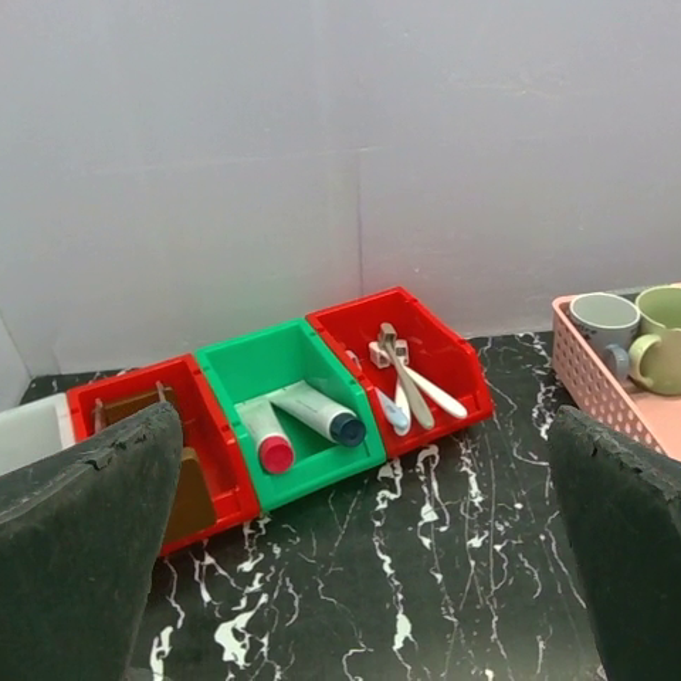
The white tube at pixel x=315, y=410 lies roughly 417 mm from the fingertips.
